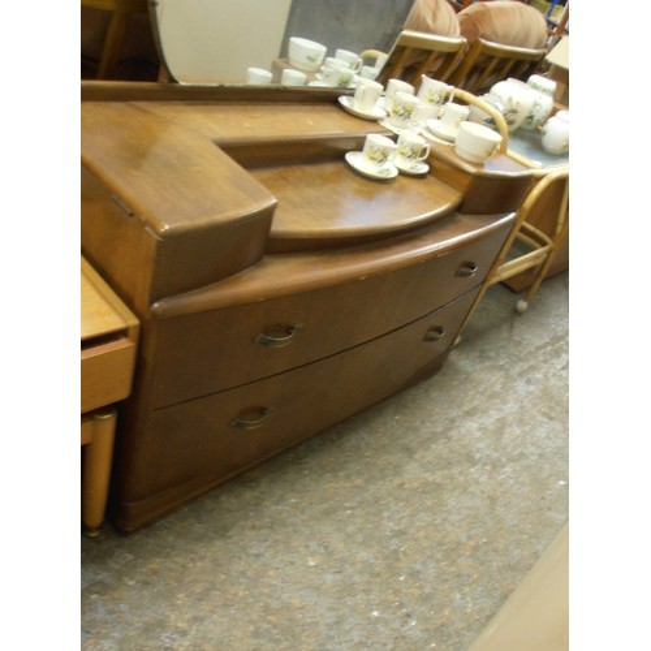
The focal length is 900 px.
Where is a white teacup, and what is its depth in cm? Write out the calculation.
Position in the image: (475, 142)
Endpoints: (456, 139), (499, 145)
Apparent span = sqrt((499 - 456)^2 + (145 - 139)^2) = 43 px
Real span ≈ 10.2 cm
Distance from the camera = focal length * real span / apparent span = 900 * 10.2 / 43 = 213.5 cm
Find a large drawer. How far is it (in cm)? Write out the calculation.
Position in the image: (280, 410)
Endpoints: (121, 483), (475, 296)
Apparent span = sqrt((475 - 121)^2 + (483 - 296)^2) = 400 px
Real span ≈ 86.7 cm
Distance from the camera = focal length * real span / apparent span = 900 * 86.7 / 400 = 195.1 cm
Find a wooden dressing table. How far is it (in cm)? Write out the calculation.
Position in the image: (270, 274)
Endpoints: (121, 418), (504, 156)
Apparent span = sqrt((504 - 121)^2 + (418 - 156)^2) = 464 px
Real span ≈ 93.9 cm
Distance from the camera = focal length * real span / apparent span = 900 * 93.9 / 464 = 182.1 cm
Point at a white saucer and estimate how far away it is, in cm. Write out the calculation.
Position in the image: (369, 172)
Endpoints: (345, 158), (396, 176)
Apparent span = sqrt((396 - 345)^2 + (176 - 158)^2) = 54 px
Real span ≈ 12.3 cm
Distance from the camera = focal length * real span / apparent span = 900 * 12.3 / 54 = 205.0 cm
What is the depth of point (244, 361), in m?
1.750
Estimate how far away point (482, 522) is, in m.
2.214
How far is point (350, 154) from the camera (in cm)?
206.9
